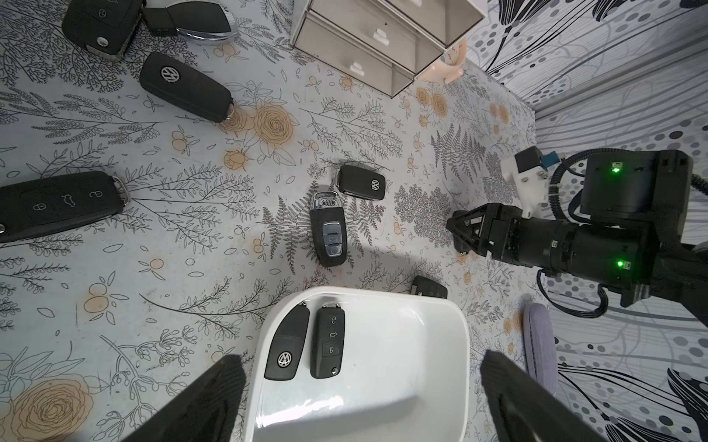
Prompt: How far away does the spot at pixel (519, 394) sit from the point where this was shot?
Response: about 7.2 centimeters

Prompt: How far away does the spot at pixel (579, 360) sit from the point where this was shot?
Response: about 58.8 centimeters

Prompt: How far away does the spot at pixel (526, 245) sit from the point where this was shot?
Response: about 30.7 centimeters

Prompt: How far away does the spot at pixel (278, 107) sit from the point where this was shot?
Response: about 27.5 centimeters

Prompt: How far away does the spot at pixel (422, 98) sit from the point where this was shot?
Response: about 40.9 centimeters

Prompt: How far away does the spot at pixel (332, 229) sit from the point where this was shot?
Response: about 27.9 centimeters

